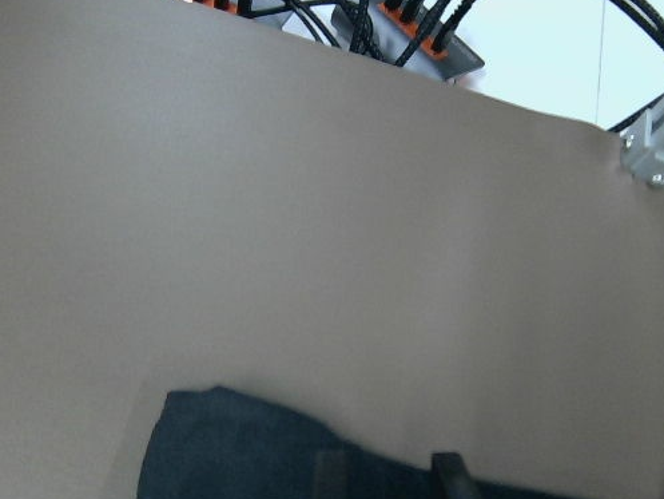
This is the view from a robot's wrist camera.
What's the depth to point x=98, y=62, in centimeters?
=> 30.5 cm.
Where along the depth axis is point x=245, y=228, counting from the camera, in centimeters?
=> 27.2 cm.
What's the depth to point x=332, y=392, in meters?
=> 0.241 m.
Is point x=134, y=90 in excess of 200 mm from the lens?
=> Yes.
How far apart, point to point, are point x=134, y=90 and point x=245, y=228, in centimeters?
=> 9.2 cm.
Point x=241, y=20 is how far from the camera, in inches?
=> 12.9 in.
